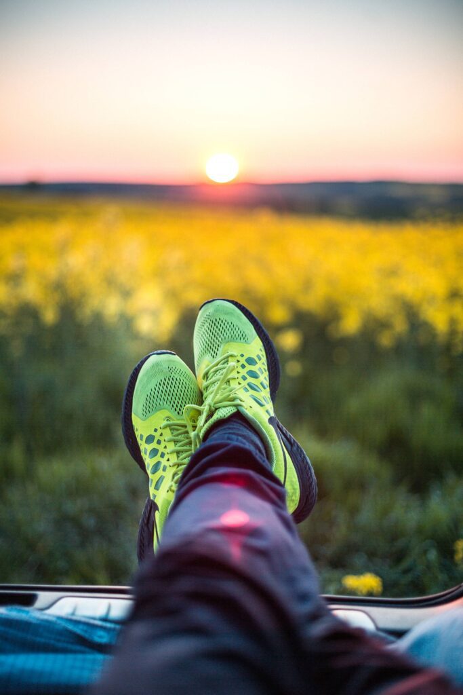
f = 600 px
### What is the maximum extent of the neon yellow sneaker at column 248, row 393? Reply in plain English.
From one end to the other, the neon yellow sneaker at column 248, row 393 is roughly 28.4 cm.

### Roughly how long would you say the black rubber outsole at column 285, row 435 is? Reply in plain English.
Lengthwise, the black rubber outsole at column 285, row 435 comes in at around 24.8 cm.

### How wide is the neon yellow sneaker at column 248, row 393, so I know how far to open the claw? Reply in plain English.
The neon yellow sneaker at column 248, row 393 measures 11.1 cm across.

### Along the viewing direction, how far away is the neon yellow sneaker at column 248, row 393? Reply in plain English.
The distance between the lens and the neon yellow sneaker at column 248, row 393 is 68.5 cm.

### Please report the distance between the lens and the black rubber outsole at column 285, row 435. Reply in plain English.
The distance from the camera to the black rubber outsole at column 285, row 435 is 68.7 cm.

